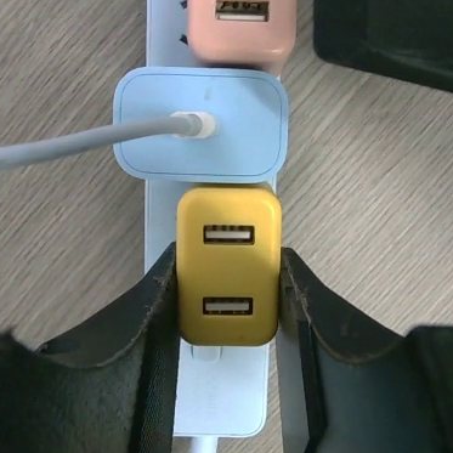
### need distance the yellow plug at pixel <227, 241> to the light blue plug at pixel <247, 101>
Approximately 3.4 centimetres.

### Would you mind estimating how wide the yellow plug at pixel <227, 241> is?
Approximately 2.6 centimetres.

### Please tell me the depth of the yellow plug at pixel <227, 241> as seen from the camera.
Approximately 11.8 centimetres.

### please estimate depth for the light blue plug at pixel <247, 101>
Approximately 11.5 centimetres.

### Roughly how long would you say the yellow plug at pixel <227, 241> is?
Approximately 4.0 centimetres.

